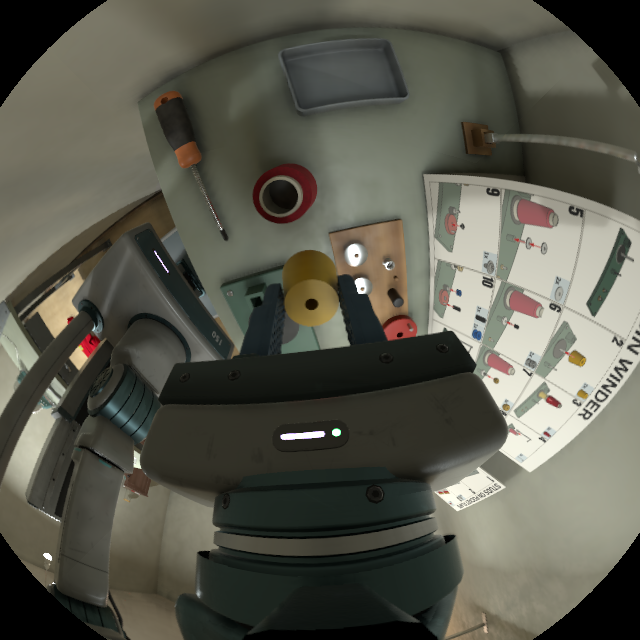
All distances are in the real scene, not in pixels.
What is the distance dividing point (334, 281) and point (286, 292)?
0.034m

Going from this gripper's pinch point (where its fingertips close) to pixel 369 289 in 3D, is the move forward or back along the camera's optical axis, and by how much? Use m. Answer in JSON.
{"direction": "forward", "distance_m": 0.122}

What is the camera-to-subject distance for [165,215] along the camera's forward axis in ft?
2.913

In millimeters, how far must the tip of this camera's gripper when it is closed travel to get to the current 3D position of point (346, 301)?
43

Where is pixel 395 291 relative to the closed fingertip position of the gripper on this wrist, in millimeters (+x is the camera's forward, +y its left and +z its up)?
(127, -105, 17)

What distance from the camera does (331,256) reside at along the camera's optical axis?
0.907ft

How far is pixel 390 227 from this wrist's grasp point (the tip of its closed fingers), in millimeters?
154

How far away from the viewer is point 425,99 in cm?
16.0

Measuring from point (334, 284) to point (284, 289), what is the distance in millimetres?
34

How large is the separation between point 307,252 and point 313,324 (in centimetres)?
5.6

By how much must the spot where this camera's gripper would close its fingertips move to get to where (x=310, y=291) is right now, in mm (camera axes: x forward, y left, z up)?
(-18, -1, -2)

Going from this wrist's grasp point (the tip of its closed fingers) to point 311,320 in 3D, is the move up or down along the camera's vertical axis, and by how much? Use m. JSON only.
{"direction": "down", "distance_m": 0.021}

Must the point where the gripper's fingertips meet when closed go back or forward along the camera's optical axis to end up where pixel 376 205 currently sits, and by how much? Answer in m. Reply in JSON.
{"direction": "forward", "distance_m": 0.079}

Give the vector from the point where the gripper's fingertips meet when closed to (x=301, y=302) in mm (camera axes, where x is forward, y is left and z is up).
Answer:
(-14, 5, -9)

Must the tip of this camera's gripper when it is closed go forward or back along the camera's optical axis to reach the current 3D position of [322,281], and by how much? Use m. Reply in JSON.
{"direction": "back", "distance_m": 0.022}

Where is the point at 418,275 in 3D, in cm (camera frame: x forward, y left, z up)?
(29.7, -13.6, 6.2)

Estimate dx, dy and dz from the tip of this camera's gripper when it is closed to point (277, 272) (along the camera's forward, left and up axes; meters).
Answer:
(0.107, 0.044, 0.036)

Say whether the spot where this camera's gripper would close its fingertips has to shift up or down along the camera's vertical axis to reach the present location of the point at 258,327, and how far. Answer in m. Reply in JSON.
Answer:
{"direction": "down", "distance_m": 0.024}

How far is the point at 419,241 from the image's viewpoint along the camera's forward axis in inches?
10.58

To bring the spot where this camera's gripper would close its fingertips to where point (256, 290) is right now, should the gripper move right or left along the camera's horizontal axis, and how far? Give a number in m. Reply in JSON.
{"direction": "left", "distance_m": 0.068}
